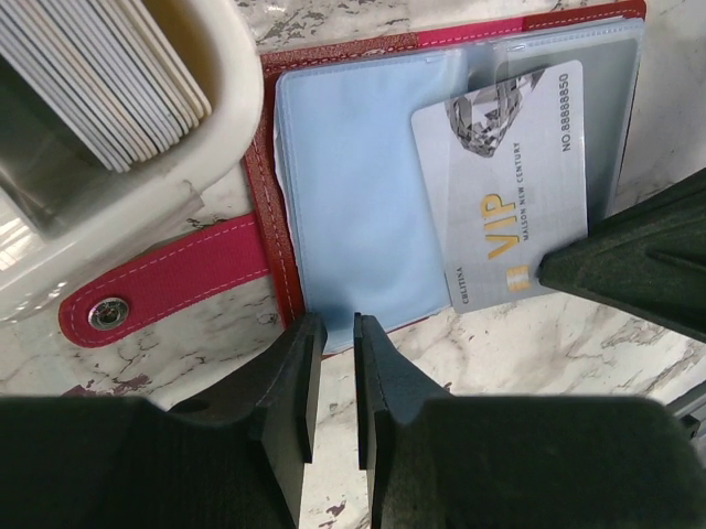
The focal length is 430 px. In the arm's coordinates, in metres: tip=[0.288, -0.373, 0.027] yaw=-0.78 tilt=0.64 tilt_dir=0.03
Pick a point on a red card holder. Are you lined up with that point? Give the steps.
Red card holder: pixel (228, 254)
Where the gripper would land if lowered vertically: (331, 318)
Gap right in the picture ≈ -0.032 m
Gap up in the picture ≈ 0.029 m
Picture right, in the arm's axes = (cos(yaw), sin(yaw)) = (cos(-0.78), sin(-0.78)) = (0.711, -0.703)
Picture up, in the arm's axes = (-sin(yaw), cos(yaw)) = (0.703, 0.711)
Move = gap right × picture right + gap up × picture up = -0.032 × (0.711, -0.703) + 0.029 × (0.703, 0.711) = (-0.002, 0.043) m
Target = tip + move = (0.288, -0.373) + (-0.002, 0.043) = (0.286, -0.330) m
Length of the move = √((-0.002)² + 0.043²) = 0.043 m
Lined up (within 0.02 m)? 0.043 ≥ 0.02, so no
